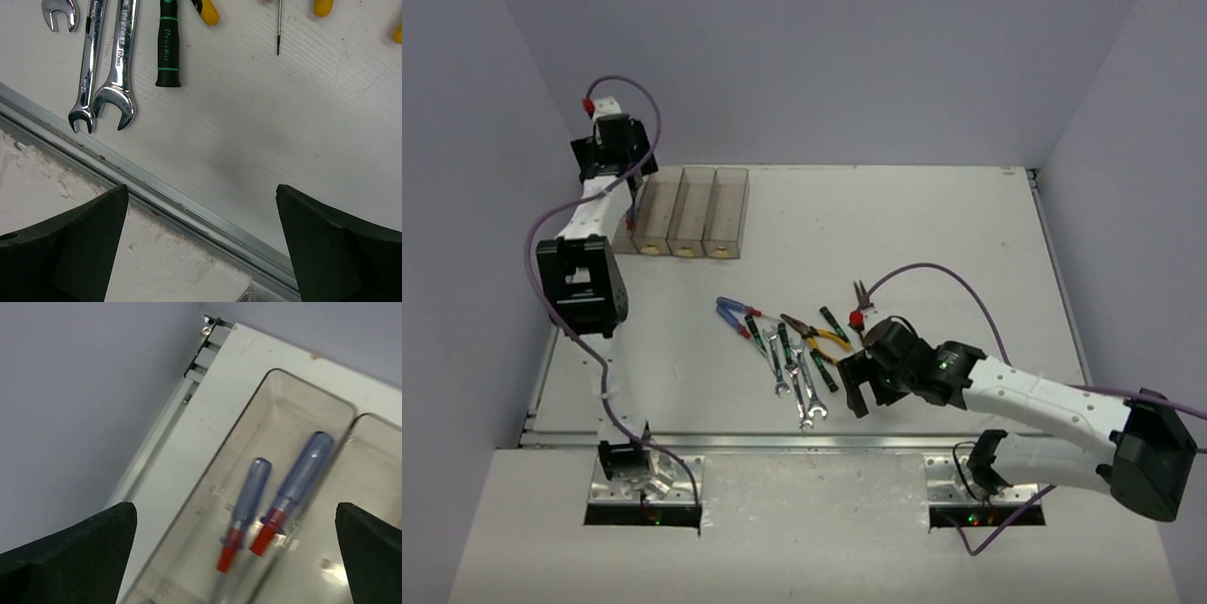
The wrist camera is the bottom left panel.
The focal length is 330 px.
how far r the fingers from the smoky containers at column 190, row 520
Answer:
approximately 5.7 inches
